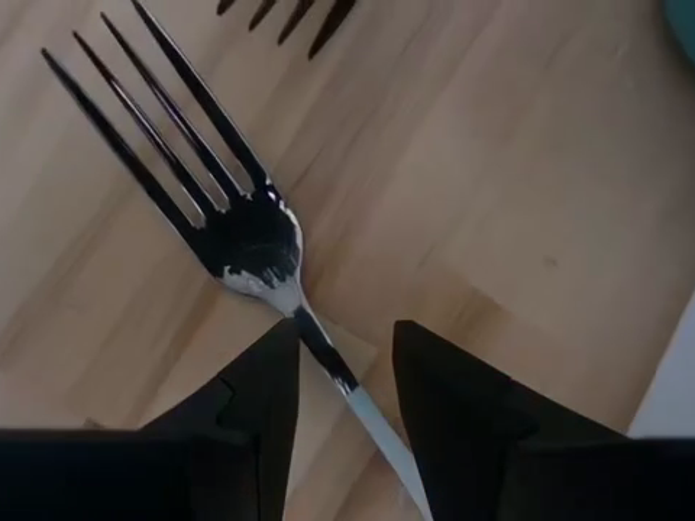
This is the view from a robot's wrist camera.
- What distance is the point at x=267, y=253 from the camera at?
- It's 110 mm away.
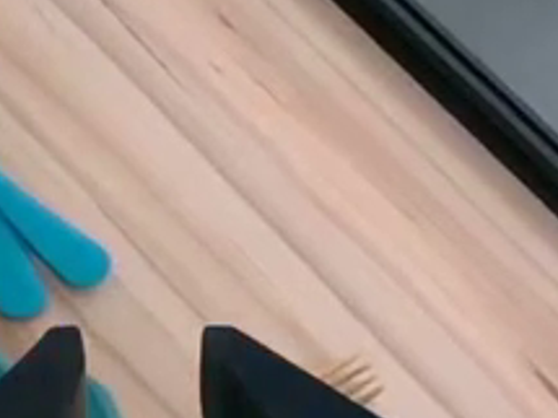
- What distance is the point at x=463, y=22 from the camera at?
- It's 1942 mm away.
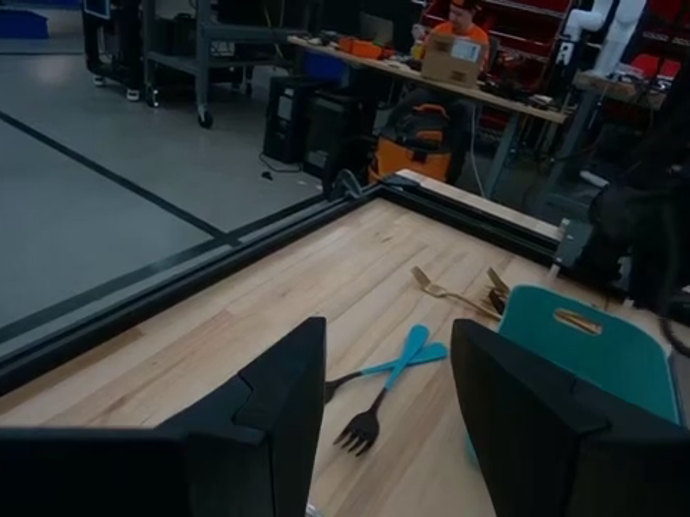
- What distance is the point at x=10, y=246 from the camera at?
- It's 1872 mm away.
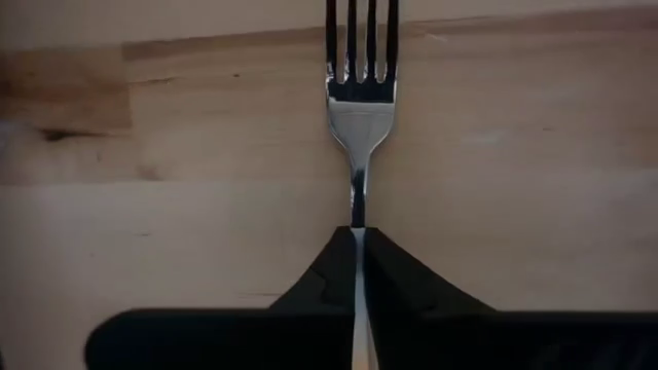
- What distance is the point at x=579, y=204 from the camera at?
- It's 99 mm away.
